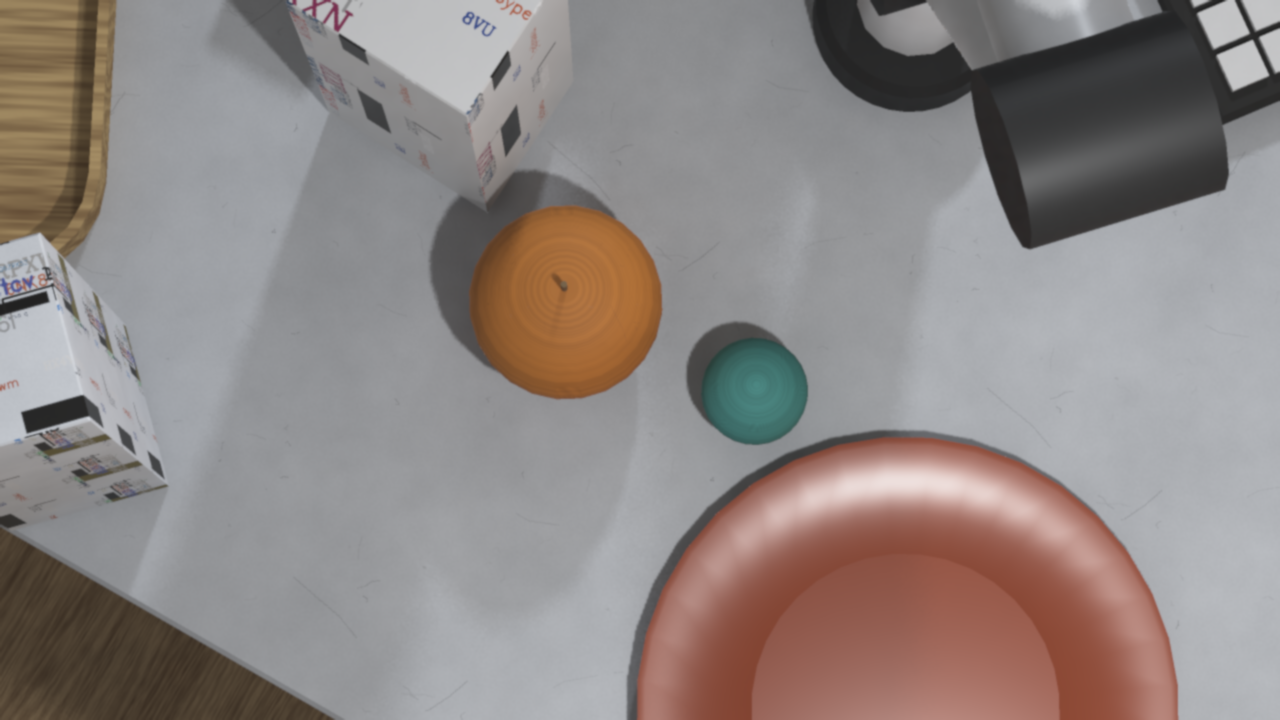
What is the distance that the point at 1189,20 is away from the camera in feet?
4.905

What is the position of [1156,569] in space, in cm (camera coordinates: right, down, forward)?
(20.8, 8.4, 147.8)

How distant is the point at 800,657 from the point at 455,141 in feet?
0.851

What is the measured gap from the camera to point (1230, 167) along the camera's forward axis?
59.10 inches

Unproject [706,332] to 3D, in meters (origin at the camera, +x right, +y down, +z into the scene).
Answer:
(0.027, -0.011, 1.491)

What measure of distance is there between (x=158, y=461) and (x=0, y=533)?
2.174 feet

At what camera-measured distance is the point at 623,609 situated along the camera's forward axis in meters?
1.476

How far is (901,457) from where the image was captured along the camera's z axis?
4.823ft

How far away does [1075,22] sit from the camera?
1.169 meters

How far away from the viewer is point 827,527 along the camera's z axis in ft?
4.823

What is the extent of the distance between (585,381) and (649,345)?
0.103 feet

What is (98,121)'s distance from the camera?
1.483 m

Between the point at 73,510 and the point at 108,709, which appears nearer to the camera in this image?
the point at 73,510

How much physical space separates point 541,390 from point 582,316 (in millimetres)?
40

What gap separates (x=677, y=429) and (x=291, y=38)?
226 millimetres

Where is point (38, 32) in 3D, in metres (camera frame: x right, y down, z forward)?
(-0.247, -0.134, 1.504)

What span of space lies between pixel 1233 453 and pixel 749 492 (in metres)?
0.198

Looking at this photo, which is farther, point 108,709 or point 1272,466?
point 108,709

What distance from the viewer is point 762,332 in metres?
1.491

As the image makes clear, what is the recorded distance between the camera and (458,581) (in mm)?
1477
